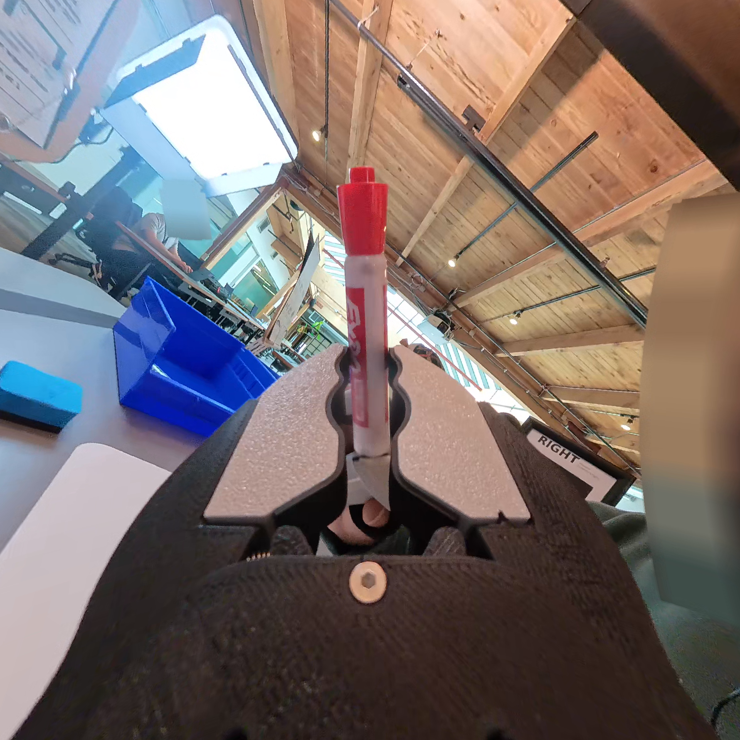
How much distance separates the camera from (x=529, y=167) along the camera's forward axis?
108.44 inches

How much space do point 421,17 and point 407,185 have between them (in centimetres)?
168.3

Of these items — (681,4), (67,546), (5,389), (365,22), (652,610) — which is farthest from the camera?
(365,22)

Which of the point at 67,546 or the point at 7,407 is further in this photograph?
the point at 7,407

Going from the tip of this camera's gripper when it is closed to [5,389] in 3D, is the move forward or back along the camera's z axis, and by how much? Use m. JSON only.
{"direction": "forward", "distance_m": 0.069}

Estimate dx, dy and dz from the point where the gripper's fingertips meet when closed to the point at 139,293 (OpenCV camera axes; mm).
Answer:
(-375, -116, 361)

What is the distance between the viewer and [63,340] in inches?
14.64

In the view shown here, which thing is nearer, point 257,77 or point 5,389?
point 5,389

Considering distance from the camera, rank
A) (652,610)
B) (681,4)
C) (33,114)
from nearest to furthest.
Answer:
(652,610), (33,114), (681,4)

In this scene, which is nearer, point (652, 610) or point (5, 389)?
point (5, 389)

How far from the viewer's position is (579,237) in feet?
9.028

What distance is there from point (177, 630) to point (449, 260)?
16.665 feet

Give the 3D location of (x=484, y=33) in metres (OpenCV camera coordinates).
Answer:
(0.806, -2.371, 2.189)

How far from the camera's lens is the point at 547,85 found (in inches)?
86.15

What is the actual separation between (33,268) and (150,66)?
37.6 cm

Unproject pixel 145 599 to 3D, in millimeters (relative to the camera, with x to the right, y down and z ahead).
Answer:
(-37, 38, 51)

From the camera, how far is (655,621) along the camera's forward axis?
224 millimetres

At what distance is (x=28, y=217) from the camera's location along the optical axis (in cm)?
369.1

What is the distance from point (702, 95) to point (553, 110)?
152.5cm

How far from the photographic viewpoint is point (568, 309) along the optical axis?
3.880 meters

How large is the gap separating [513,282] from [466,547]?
461.5 centimetres

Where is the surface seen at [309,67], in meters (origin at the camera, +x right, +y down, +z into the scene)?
(-0.688, -3.448, 3.541)

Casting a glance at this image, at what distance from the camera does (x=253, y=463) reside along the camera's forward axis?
0.074 meters

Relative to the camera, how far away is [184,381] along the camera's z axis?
53.9cm

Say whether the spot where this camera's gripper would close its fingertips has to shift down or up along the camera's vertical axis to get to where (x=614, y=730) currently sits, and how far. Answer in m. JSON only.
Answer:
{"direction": "down", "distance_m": 0.052}

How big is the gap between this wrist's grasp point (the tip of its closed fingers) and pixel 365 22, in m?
3.486

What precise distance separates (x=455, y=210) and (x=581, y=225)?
1.448 metres
